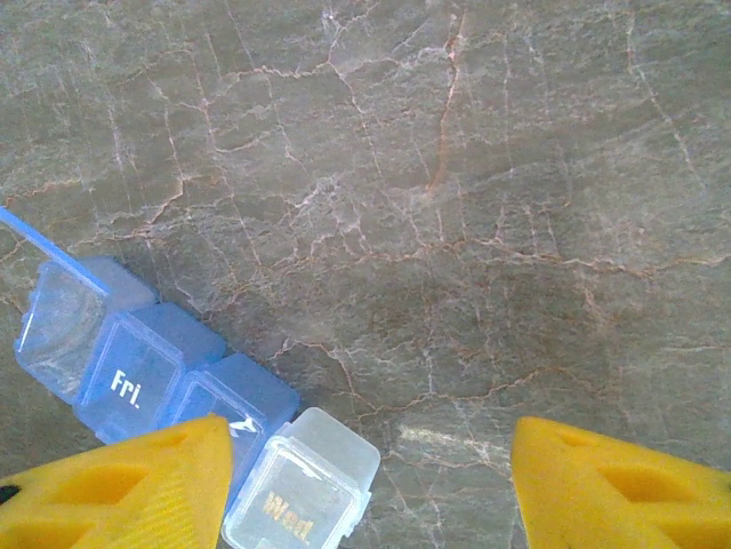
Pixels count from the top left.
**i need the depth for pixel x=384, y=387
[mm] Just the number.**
127

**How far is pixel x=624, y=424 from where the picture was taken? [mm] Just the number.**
109

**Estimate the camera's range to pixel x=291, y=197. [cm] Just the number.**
12.7

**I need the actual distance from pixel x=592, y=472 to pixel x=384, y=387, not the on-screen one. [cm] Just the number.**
6.6

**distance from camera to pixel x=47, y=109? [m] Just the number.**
0.149

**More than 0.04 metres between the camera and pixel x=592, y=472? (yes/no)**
Yes.

